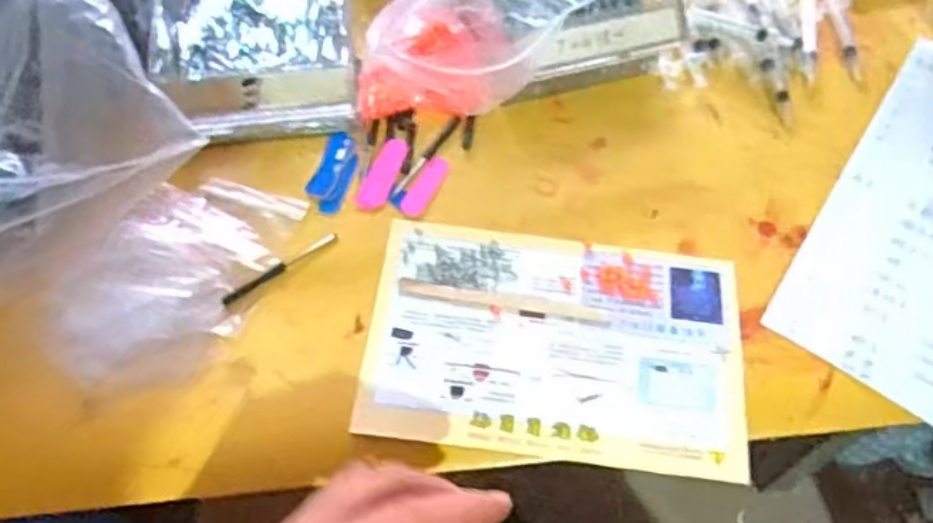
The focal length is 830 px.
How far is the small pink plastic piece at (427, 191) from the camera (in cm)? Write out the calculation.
Edges: (443, 157), (405, 216)
Real span across the view ~ 4.3 cm
Span in the image = sqrt((443 - 405)**2 + (216 - 157)**2) = 70 px
Distance from the camera = focal length * real span / span in the image = 830 * 4.3 / 70 = 51.0 cm
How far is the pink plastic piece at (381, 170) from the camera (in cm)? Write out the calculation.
Edges: (396, 138), (366, 210)
Real span across the view ~ 4.8 cm
Span in the image = sqrt((396 - 366)**2 + (210 - 138)**2) = 78 px
Distance from the camera = focal length * real span / span in the image = 830 * 4.8 / 78 = 51.1 cm
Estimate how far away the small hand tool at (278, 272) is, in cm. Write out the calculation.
Edges: (222, 303), (336, 233)
Real span across the view ~ 7.8 cm
Span in the image = sqrt((336 - 222)**2 + (303 - 233)**2) = 134 px
Distance from the camera = focal length * real span / span in the image = 830 * 7.8 / 134 = 48.3 cm
